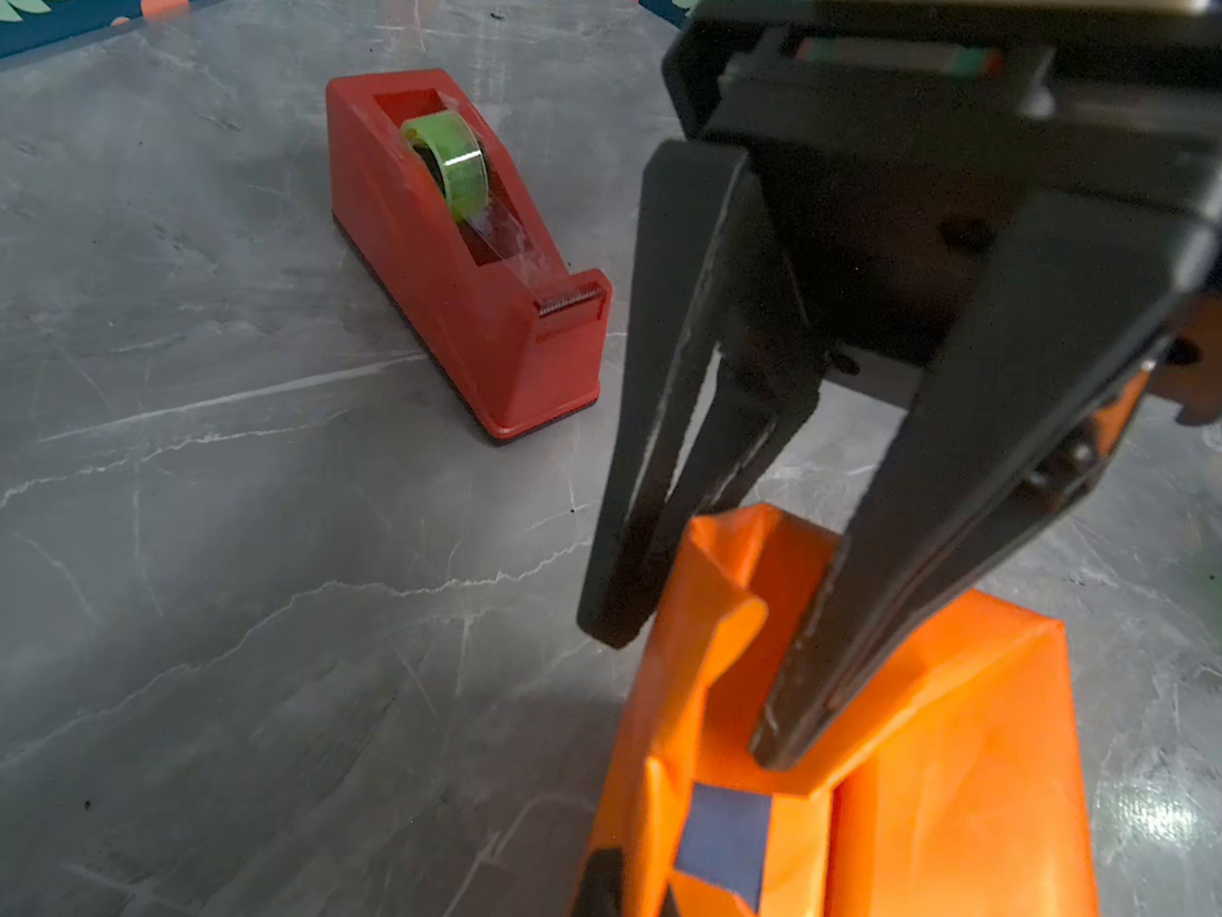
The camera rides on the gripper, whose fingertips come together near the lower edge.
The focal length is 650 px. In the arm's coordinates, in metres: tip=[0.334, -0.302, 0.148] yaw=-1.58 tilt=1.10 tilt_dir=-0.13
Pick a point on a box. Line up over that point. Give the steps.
Box: at (727, 844)
Where the gripper would land: (623, 890)
Offset right in the image ~ 0.018 m
Offset up in the image ~ 0.007 m
Image right, in the arm's axes = (cos(yaw), sin(yaw)) = (cos(-1.58), sin(-1.58)) = (-0.009, -1.000)
Image up, in the arm's axes = (-sin(yaw), cos(yaw)) = (1.000, -0.009)
Move = offset right * image right + offset up * image up = 0.018 * (-0.009, -1.000) + 0.007 * (1.000, -0.009) = (0.007, -0.018) m
Target = tip + move = (0.334, -0.302) + (0.007, -0.018) = (0.341, -0.320) m
Length of the move = sqrt(0.007**2 + (-0.018)**2) = 0.019 m
Lined up to begin with (within 0.02 m)? 0.019 < 0.02, so yes
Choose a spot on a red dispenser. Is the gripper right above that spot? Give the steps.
Red dispenser: at (461, 259)
Where the gripper would land: (623, 890)
Offset right in the image ~ -0.051 m
Offset up in the image ~ 0.221 m
Image right, in the arm's axes = (cos(yaw), sin(yaw)) = (cos(-1.58), sin(-1.58)) = (-0.009, -1.000)
Image up, in the arm's axes = (-sin(yaw), cos(yaw)) = (1.000, -0.009)
Move = offset right * image right + offset up * image up = -0.051 * (-0.009, -1.000) + 0.221 * (1.000, -0.009) = (0.221, 0.049) m
Target = tip + move = (0.334, -0.302) + (0.221, 0.049) = (0.555, -0.253) m
Length of the move = sqrt(0.221**2 + 0.049**2) = 0.226 m
Lined up (within 0.02 m)? 0.226 >= 0.02, so no
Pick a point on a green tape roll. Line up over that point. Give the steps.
Green tape roll: at (450, 162)
Where the gripper would land: (623, 890)
Offset right in the image ~ -0.060 m
Offset up in the image ~ 0.251 m
Image right, in the arm's axes = (cos(yaw), sin(yaw)) = (cos(-1.58), sin(-1.58)) = (-0.009, -1.000)
Image up, in the arm's axes = (-sin(yaw), cos(yaw)) = (1.000, -0.009)
Move = offset right * image right + offset up * image up = -0.060 * (-0.009, -1.000) + 0.251 * (1.000, -0.009) = (0.252, 0.058) m
Target = tip + move = (0.334, -0.302) + (0.252, 0.058) = (0.586, -0.244) m
Length of the move = sqrt(0.252**2 + 0.058**2) = 0.259 m
Lined up to begin with (within 0.02 m)? 0.259 >= 0.02, so no
